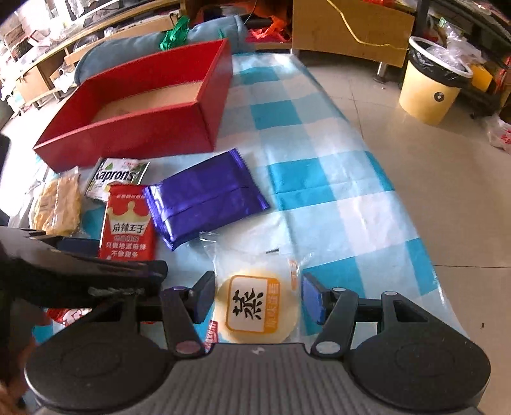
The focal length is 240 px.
If this picture were projected onto a screen, which side would the blue cushion at (127, 54) be on for the audience in front: right or left?
[1] left [2] right
-> 1
Assuming grippers parked at each side edge of the image and the closer one picks things up, will the left gripper pick up the red spicy-strip packet at (127, 226)?
[1] yes [2] no
-> 1
